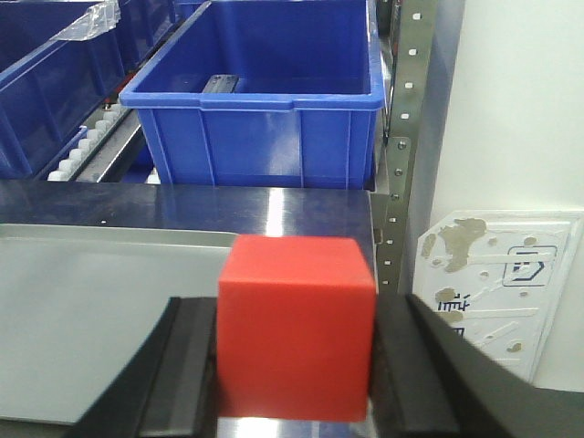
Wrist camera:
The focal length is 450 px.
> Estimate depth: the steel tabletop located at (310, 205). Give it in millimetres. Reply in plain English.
In camera coordinates, the steel tabletop located at (310, 205) has a depth of 617mm.
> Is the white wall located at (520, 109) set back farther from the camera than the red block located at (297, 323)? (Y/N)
Y
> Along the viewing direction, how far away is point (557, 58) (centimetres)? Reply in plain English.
In this image, the depth of point (557, 58) is roughly 75.3cm.
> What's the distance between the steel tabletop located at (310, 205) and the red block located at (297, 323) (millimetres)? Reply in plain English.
A straight line from the steel tabletop located at (310, 205) to the red block located at (297, 323) would be 525mm long.
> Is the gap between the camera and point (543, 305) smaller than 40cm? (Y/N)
N
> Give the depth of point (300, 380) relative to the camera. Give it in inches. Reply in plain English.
Point (300, 380) is at a depth of 3.9in.
